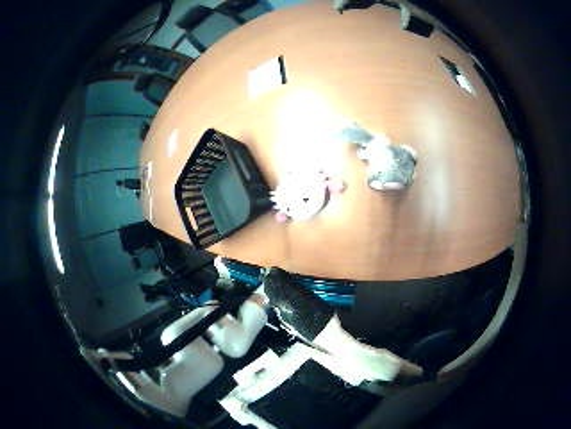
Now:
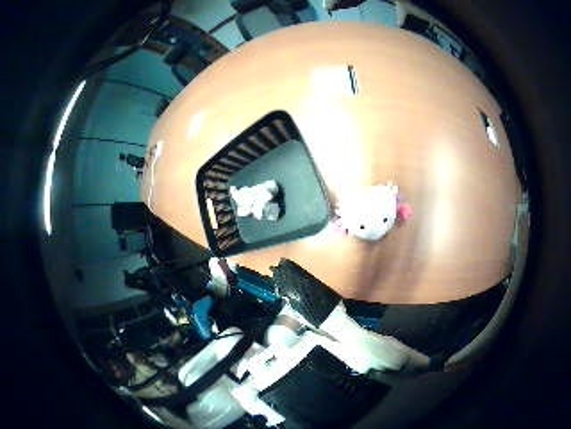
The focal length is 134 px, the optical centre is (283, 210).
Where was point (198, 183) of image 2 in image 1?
[177, 195]
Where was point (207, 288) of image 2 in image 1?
[217, 286]
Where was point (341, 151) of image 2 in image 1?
[277, 141]
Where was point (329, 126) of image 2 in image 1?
[265, 121]
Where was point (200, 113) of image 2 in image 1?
[174, 131]
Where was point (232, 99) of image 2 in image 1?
[195, 114]
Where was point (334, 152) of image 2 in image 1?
[272, 144]
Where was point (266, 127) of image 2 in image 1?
[210, 140]
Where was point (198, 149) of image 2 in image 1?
[178, 163]
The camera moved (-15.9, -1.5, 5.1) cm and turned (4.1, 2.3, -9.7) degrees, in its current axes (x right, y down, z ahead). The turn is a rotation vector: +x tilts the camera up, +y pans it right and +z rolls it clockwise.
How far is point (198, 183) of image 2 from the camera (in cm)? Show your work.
Same point in image 1: (177, 195)
Lens distortion: too large to triangulate
Estimated depth ≈ 39.9 cm
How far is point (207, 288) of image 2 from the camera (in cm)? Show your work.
Same point in image 1: (217, 286)
Lens distortion: too large to triangulate
Estimated depth ≈ 119.6 cm
